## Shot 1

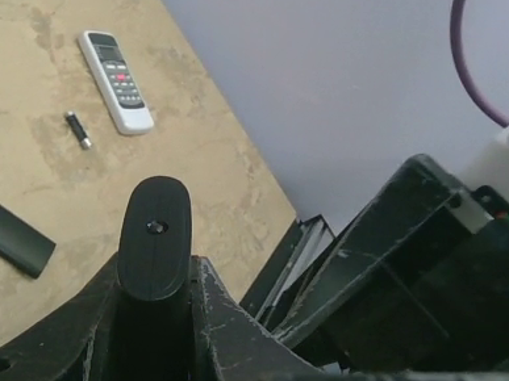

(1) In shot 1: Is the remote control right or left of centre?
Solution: left
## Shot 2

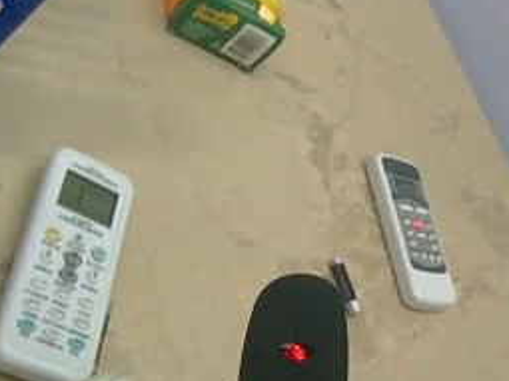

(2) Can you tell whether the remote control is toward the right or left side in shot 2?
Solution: right
